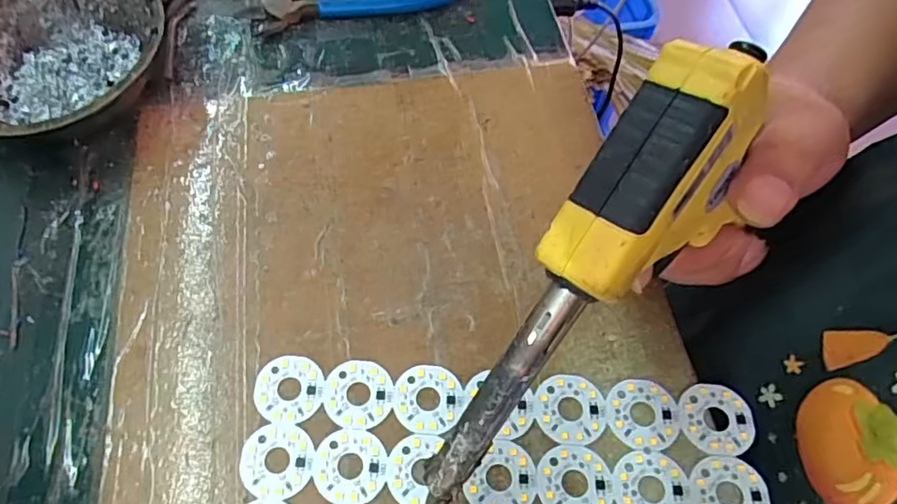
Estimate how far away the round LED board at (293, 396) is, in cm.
25.7
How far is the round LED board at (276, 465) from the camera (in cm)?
24.2
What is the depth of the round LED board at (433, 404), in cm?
25.4
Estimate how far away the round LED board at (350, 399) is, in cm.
25.5
